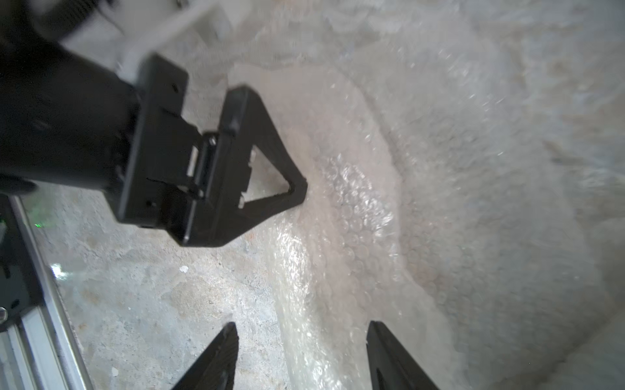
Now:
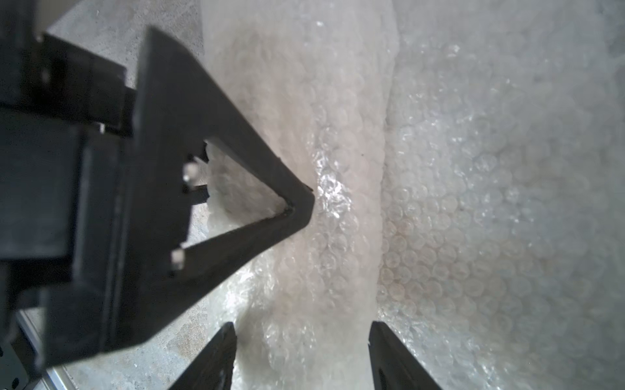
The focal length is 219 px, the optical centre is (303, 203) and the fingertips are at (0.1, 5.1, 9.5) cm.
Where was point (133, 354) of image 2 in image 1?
[130, 299]
